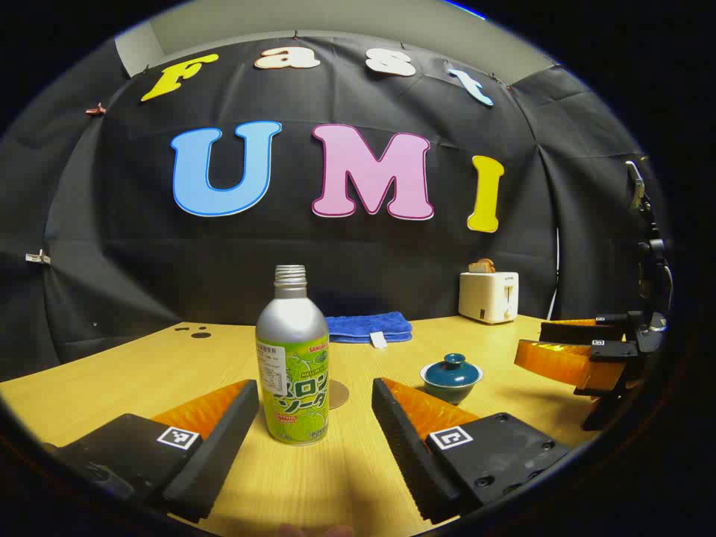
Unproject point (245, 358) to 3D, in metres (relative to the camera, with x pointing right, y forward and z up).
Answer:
(-0.198, 0.371, -0.189)

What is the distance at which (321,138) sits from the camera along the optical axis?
0.508 metres

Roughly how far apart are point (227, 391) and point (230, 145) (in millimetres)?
607

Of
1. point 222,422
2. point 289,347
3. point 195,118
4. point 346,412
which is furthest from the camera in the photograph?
point 195,118

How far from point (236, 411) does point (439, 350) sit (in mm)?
431

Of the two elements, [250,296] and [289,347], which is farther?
[250,296]

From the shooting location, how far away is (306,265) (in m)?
0.555

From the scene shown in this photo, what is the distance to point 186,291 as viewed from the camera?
0.495 meters

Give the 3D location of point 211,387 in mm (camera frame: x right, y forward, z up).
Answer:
(-199, 252, -196)

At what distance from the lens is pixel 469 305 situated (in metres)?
0.653

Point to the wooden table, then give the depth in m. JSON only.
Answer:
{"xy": [138, 380], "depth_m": 0.206}

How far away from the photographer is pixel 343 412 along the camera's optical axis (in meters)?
0.233

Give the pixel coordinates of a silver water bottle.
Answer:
(291,359)

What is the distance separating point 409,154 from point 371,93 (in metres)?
0.249

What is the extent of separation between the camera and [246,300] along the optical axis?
540 mm

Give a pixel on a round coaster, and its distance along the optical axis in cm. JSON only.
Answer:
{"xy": [338, 392], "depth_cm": 28.1}

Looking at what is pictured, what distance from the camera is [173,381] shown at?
238 millimetres

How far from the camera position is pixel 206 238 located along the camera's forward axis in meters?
0.485

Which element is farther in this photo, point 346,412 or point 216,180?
point 216,180

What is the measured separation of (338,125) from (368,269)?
432 millimetres

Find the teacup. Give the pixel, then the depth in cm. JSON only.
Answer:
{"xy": [461, 382], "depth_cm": 21.6}
